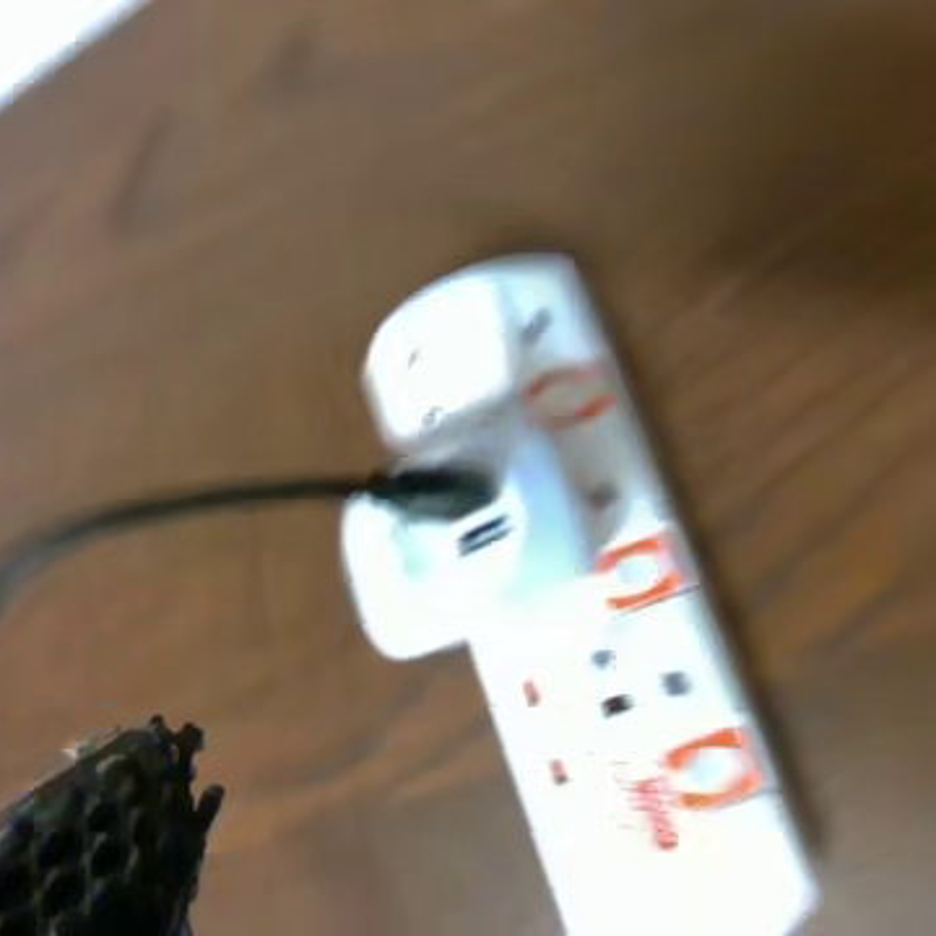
How far must I translate sideways so my jaws align with the white elongated power strip at [555, 583] (centimeters)? Tell me briefly. 0.3cm to the left.
how far forward along the gripper's axis is the white elongated power strip at [555, 583] relative to the finger tips
Use centimeters. Tell me briefly. 10.6cm.
